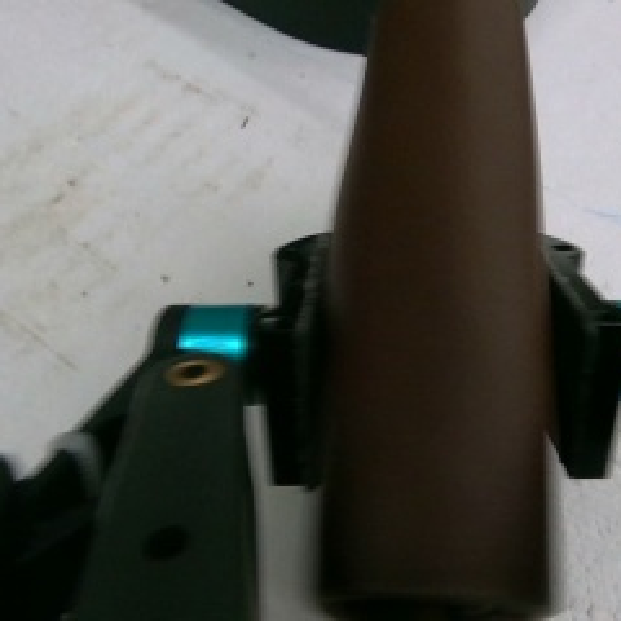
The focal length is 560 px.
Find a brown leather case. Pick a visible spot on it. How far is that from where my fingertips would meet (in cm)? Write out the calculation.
Where the fingertips would meet: at (421, 342), depth ≈ 11.2 cm
Brown leather case: at (435, 381), depth ≈ 7.5 cm
Forward = object depth − fingertip depth = 7.5 − 11.2 = -3.7 cm
Right of the fingertips ≈ -0.1 cm
Down from the fingertips ≈ 0.3 cm
Distance = √(forward² + right² + down²) = √((-3.7)² + (-0.1)² + 0.3²) = 3.7 cm
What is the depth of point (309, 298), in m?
0.09
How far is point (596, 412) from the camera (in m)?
0.08
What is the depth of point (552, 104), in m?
0.21
